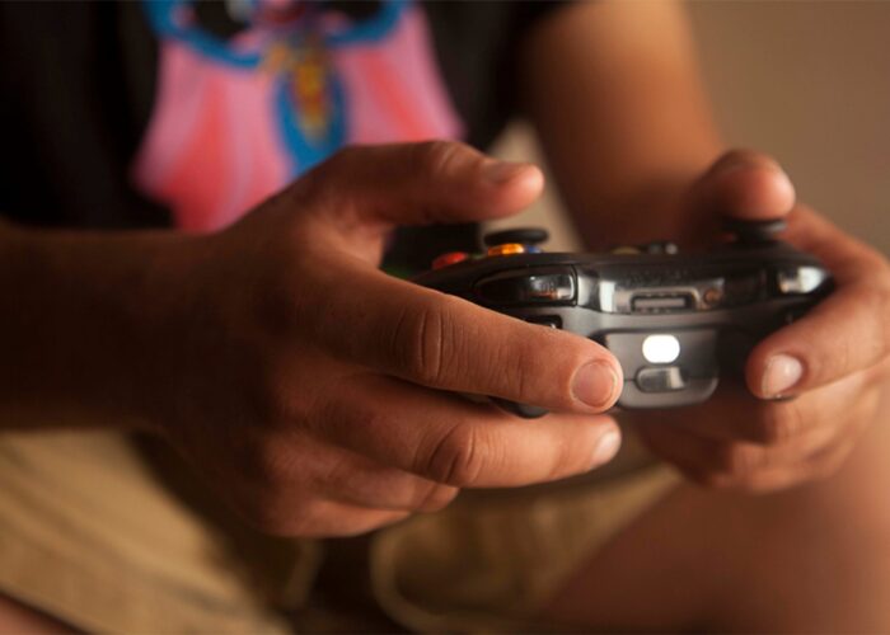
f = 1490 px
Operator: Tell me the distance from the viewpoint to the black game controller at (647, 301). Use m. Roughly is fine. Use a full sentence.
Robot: The distance between the lens and the black game controller at (647, 301) is 0.40 metres.
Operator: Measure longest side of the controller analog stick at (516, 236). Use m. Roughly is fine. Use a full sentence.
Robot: The overall length of the controller analog stick at (516, 236) works out to 0.02 metres.
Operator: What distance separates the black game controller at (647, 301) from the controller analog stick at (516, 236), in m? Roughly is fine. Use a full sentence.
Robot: From the black game controller at (647, 301) to the controller analog stick at (516, 236) it is 0.04 metres.
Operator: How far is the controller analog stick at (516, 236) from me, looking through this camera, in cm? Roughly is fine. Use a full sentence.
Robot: The distance between the lens and the controller analog stick at (516, 236) is 41 centimetres.
